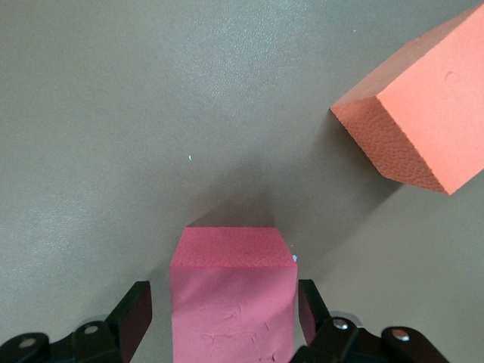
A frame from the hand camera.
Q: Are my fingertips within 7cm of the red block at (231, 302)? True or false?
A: True
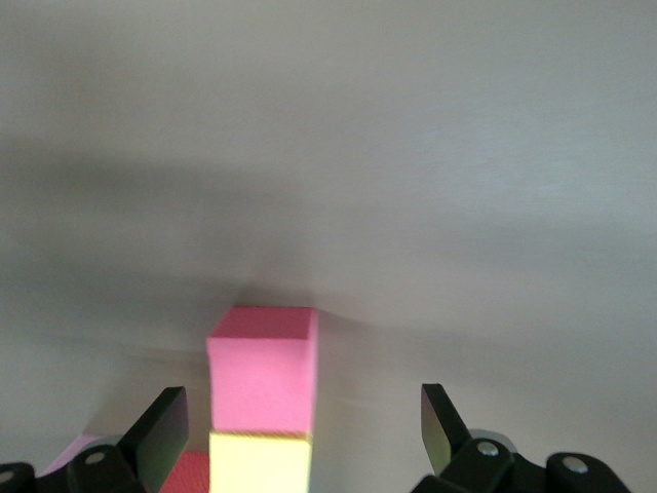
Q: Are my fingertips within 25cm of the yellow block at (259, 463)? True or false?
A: True
